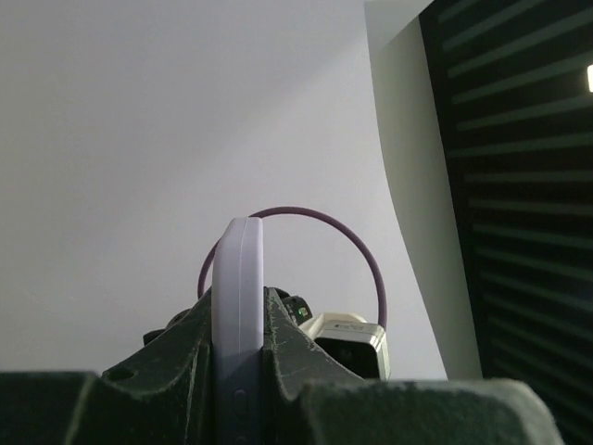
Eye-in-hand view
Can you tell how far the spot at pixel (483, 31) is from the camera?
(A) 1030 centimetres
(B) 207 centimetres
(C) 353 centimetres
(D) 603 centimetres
B

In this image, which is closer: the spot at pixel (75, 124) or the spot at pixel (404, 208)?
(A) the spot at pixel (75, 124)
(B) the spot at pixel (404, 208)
A

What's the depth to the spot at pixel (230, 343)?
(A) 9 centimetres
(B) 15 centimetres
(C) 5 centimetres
A

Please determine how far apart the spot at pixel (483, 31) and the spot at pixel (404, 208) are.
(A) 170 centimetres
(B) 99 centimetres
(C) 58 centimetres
B

